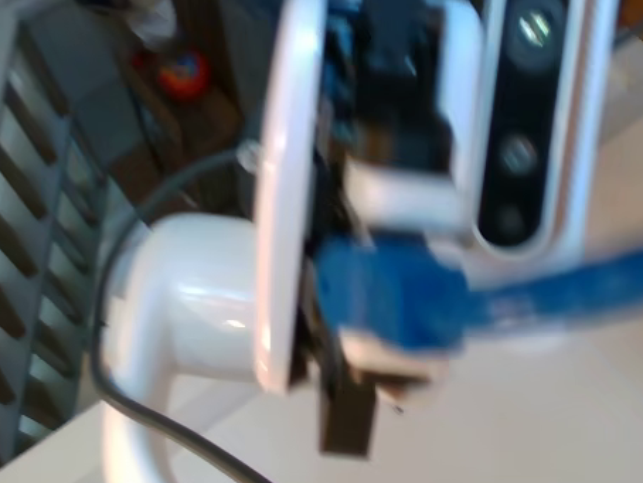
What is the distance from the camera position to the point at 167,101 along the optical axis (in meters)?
4.533

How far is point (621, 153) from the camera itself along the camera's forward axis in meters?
1.925

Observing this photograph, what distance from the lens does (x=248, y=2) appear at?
1.231 meters

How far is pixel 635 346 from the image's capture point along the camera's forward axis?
64.45 inches

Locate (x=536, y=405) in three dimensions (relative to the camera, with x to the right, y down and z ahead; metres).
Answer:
(0.395, 0.302, 1.602)

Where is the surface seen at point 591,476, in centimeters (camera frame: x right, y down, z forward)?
(47.8, 41.6, 154.8)

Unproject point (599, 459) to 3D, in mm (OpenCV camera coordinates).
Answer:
(496, 389, 1558)

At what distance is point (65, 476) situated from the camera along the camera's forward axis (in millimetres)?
1695

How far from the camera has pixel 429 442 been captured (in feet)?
5.203

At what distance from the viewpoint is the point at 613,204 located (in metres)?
1.880

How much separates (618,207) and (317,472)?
0.870 metres

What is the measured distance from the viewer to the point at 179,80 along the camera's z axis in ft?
14.509

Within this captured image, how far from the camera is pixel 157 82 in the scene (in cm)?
454.4
